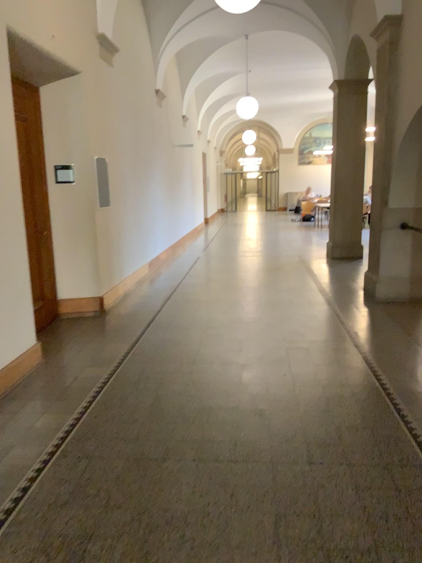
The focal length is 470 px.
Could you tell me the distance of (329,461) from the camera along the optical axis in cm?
254

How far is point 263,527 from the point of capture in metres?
2.03

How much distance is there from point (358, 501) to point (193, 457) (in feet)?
2.90

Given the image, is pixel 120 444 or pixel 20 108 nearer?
pixel 120 444

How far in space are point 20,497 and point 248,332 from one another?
2.72 metres

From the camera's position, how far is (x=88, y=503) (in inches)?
87.7

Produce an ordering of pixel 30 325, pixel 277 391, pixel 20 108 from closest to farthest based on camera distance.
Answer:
pixel 277 391 → pixel 30 325 → pixel 20 108

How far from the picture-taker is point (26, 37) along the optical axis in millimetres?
3861

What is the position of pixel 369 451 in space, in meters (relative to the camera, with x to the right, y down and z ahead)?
(0.90, 0.99, 2.64)

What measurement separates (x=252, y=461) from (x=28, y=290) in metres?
2.22

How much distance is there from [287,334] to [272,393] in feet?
4.11

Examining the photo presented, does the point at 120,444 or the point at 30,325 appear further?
the point at 30,325

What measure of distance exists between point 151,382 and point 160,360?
1.43 ft

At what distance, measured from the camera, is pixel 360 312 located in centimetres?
498

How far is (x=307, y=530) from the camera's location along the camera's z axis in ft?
6.64

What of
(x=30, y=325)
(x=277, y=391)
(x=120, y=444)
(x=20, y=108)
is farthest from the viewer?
(x=20, y=108)

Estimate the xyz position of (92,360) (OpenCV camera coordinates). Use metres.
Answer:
(-1.03, 0.75, 4.11)

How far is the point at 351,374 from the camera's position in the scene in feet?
12.0

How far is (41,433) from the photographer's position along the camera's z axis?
291 centimetres

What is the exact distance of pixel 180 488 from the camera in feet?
7.65

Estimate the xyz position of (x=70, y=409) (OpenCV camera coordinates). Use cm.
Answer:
(-97, 93, 326)

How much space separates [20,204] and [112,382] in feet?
5.10

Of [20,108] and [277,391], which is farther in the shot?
[20,108]
